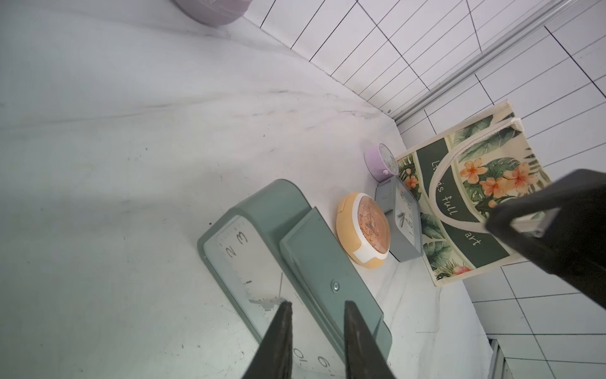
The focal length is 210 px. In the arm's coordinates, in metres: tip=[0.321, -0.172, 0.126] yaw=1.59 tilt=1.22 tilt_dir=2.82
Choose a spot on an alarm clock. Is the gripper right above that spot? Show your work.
Alarm clock: at (396, 201)
Going straight down, the gripper lands at: (214, 327)
Offset right in the image ≈ 0.271 m
Offset up in the image ≈ 0.200 m
Image right, in the arm's axes = (cos(yaw), sin(yaw)) = (cos(1.59), sin(1.59)) = (-0.019, 1.000)
Image up, in the arm's axes = (-sin(yaw), cos(yaw)) = (-1.000, -0.019)
Move = offset right * image right + offset up * image up = 0.271 * (-0.019, 1.000) + 0.200 * (-1.000, -0.019) = (-0.205, 0.267) m
Goal = tip + move = (0.321, -0.172) + (-0.205, 0.267) = (0.116, 0.095) m
Length of the move = sqrt((-0.205)^2 + 0.267^2) = 0.337 m
Lined up (within 0.02 m)? 0.337 >= 0.02, so no
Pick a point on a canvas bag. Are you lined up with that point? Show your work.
Canvas bag: at (474, 167)
Going straight down, the gripper lands at: (214, 327)
Offset right in the image ≈ 0.334 m
Offset up in the image ≈ 0.236 m
Image right, in the arm's axes = (cos(yaw), sin(yaw)) = (cos(1.59), sin(1.59)) = (-0.019, 1.000)
Image up, in the arm's axes = (-sin(yaw), cos(yaw)) = (-1.000, -0.019)
Move = offset right * image right + offset up * image up = 0.334 * (-0.019, 1.000) + 0.236 * (-1.000, -0.019) = (-0.242, 0.330) m
Goal = tip + move = (0.321, -0.172) + (-0.242, 0.330) = (0.079, 0.158) m
Length of the move = sqrt((-0.242)^2 + 0.330^2) = 0.409 m
Lined up (within 0.02 m)? 0.409 >= 0.02, so no
